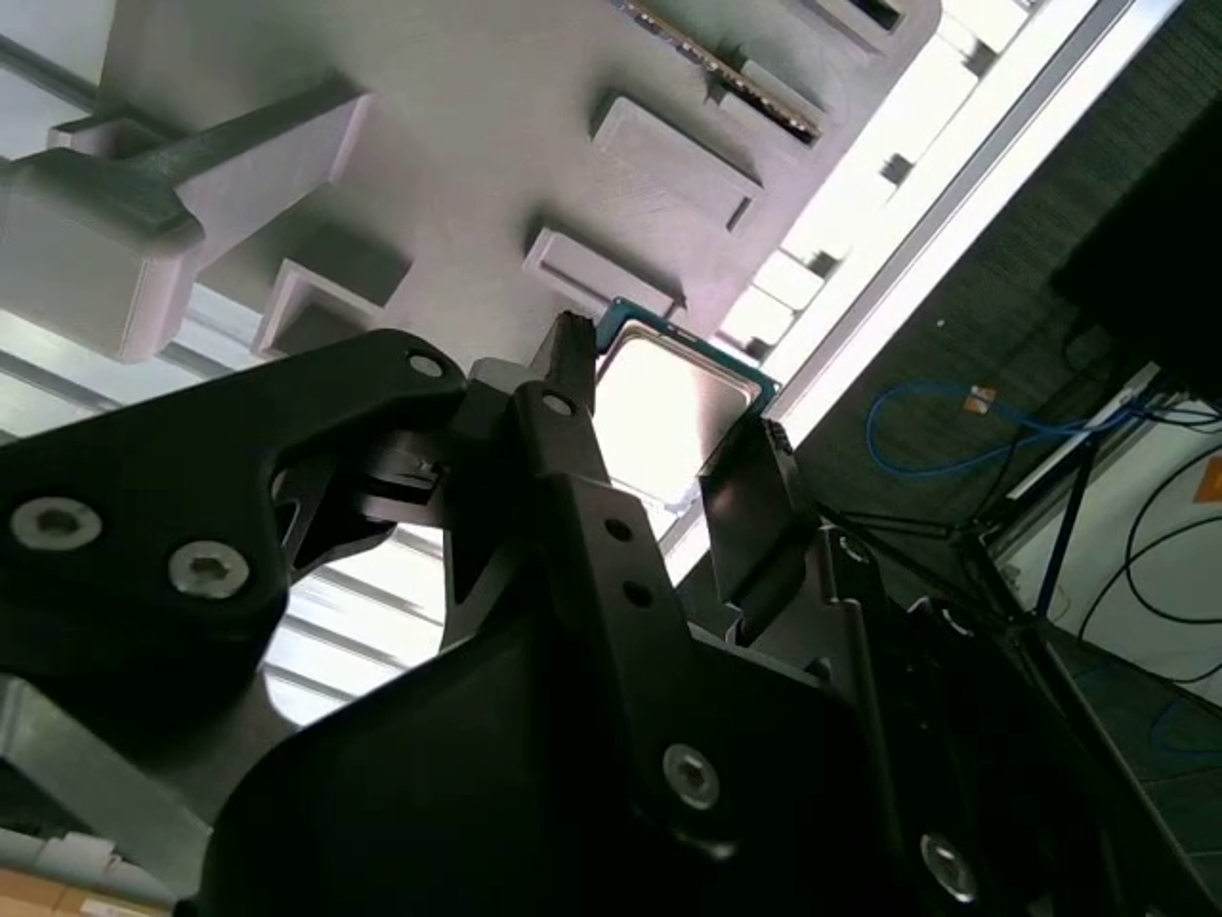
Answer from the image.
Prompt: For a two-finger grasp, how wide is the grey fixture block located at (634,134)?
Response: 0.6 inches

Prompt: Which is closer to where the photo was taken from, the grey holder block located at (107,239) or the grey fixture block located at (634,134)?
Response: the grey holder block

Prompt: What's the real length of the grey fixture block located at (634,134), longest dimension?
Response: 2.2 inches

